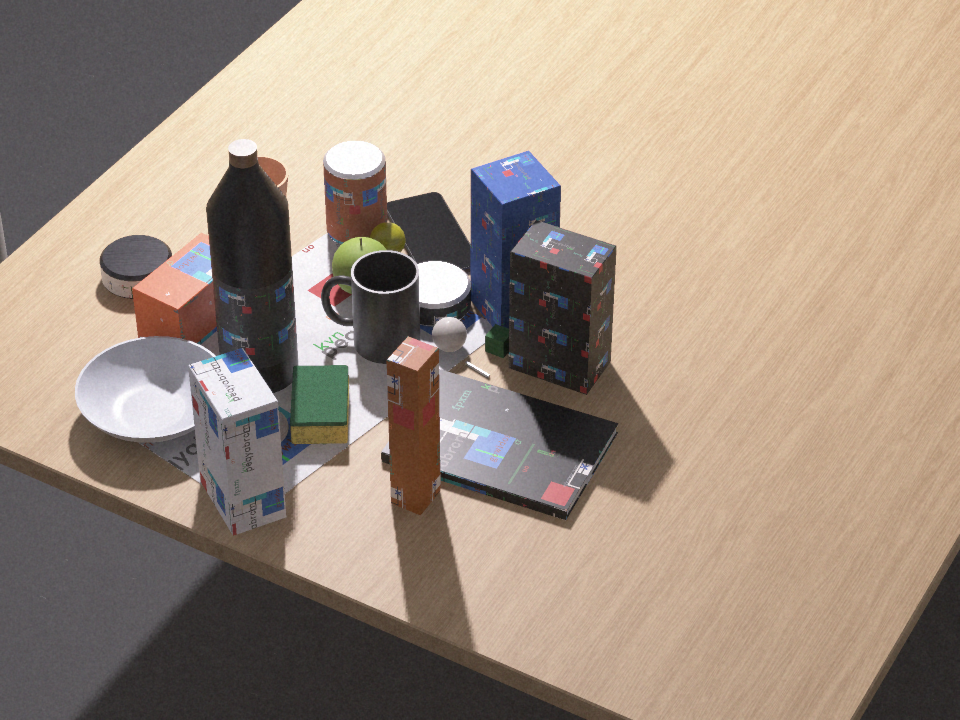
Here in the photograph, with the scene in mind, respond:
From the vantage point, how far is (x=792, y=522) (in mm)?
2533

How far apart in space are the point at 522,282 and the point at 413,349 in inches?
9.34

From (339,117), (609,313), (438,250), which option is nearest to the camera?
(609,313)

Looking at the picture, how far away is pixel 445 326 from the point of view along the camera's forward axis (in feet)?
8.89

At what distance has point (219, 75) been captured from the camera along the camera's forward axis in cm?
314.9

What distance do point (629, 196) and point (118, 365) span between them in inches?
26.87

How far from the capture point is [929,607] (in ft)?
11.15

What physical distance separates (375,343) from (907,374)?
1.979 ft

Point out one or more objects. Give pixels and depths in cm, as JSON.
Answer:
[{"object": "ball", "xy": [389, 236], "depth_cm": 283.3}, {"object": "bottle", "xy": [253, 267], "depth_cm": 255.7}]

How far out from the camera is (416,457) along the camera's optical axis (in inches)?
97.81

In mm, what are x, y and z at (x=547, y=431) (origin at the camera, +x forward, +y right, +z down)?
(2617, 74, 78)

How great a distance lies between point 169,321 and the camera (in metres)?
2.70

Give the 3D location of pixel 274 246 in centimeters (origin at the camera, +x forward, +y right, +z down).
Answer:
(255.2, -21.9, -12.1)

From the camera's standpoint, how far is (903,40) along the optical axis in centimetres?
321.5

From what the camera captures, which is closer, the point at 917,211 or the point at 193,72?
the point at 917,211

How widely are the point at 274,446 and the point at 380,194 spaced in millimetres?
483

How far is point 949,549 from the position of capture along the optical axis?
8.216 ft

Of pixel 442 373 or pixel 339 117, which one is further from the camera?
pixel 339 117
